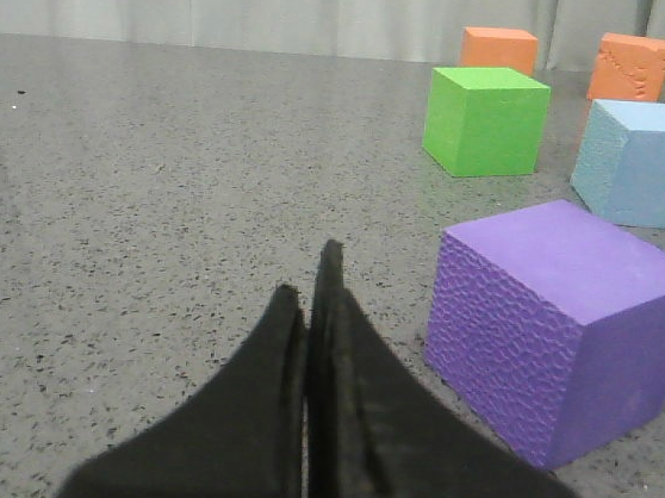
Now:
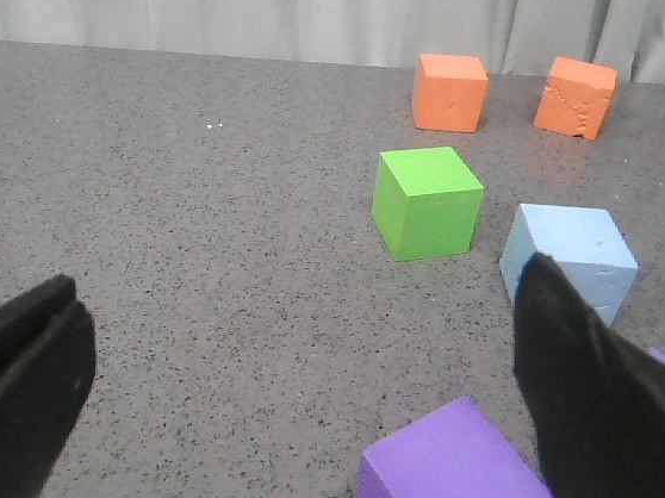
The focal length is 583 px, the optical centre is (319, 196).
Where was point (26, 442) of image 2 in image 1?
on the gripper
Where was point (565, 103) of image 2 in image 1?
[620, 69]
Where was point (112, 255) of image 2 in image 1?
[145, 161]
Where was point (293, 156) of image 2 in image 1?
[335, 109]
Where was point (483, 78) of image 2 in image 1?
[532, 39]
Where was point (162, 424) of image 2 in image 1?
[194, 277]
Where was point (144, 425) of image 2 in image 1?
[174, 277]
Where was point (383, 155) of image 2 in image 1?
[436, 69]
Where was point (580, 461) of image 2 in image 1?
on the gripper
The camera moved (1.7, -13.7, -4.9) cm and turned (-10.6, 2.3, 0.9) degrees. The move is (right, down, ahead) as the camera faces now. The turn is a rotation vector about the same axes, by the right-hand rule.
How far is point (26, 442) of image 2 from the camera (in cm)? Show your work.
In image 1: it moves with the camera, so can't triangulate
Estimated depth ≈ 7.7 cm
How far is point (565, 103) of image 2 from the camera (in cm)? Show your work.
In image 1: (620, 69)
Lens distortion: small
With the camera's turn undone = (620, 69) rotated by (10.6, -2.3, -0.9) degrees = (605, -51)
Parallax in y = -51 - 103 = -154 px
Pixels from centre = -51 - 196 = -247 px
Depth = (focal length * move down - pixels from centre * move ahead) / parallax = (583 * (-13.7) - (-247) * (-4.9)) / (-154) = (-7987.1 - 1210.3) / (-154) = -9197.4 / (-154) = 59.7 cm
